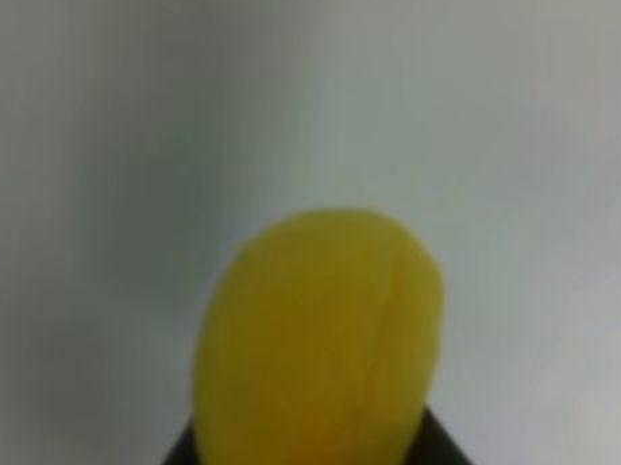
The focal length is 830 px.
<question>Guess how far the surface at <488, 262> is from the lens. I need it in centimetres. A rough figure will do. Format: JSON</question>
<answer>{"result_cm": 22}</answer>
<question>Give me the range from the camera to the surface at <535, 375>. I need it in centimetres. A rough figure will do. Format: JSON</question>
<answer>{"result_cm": 23}</answer>
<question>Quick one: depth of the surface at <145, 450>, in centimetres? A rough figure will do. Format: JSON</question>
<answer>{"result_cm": 25}</answer>
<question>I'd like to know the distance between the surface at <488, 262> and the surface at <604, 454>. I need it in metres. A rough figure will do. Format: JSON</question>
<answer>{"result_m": 0.06}</answer>
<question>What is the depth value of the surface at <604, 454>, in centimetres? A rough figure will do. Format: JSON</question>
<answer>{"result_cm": 23}</answer>
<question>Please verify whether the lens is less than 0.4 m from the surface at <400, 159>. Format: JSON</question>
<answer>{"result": true}</answer>
